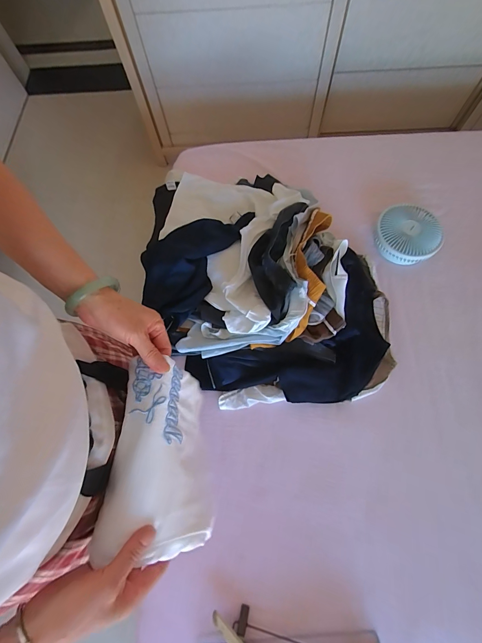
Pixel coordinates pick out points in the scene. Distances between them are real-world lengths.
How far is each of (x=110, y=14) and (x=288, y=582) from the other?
5.755 ft

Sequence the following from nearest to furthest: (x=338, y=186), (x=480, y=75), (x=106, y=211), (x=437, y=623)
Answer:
(x=437, y=623)
(x=338, y=186)
(x=480, y=75)
(x=106, y=211)

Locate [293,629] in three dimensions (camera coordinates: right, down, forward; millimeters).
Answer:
(108, 633, 631)

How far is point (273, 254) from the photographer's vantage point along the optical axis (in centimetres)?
84.1

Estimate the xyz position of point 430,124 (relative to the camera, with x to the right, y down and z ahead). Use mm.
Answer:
(840, -874, 1362)

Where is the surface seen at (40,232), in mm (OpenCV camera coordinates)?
(-220, -97, 338)

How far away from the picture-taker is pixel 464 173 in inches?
39.01

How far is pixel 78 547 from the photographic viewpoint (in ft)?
1.156

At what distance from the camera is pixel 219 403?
77.2 centimetres

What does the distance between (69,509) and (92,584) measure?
7.2cm

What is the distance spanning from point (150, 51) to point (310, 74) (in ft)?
2.105

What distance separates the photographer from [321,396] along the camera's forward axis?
2.514 ft

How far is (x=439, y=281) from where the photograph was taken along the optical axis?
907mm

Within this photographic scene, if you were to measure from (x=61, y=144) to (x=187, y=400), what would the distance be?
199.6 centimetres

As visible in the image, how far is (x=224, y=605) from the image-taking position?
0.654 metres

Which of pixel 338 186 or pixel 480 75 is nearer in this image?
pixel 338 186

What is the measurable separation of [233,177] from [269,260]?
0.395 meters

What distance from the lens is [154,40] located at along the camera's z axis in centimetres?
111.5

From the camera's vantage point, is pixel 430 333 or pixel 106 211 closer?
pixel 430 333

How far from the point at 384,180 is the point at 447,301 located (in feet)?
1.449

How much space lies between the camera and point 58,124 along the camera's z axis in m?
1.801

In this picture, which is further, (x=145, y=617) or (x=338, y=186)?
(x=338, y=186)

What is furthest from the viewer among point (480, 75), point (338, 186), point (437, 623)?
point (480, 75)
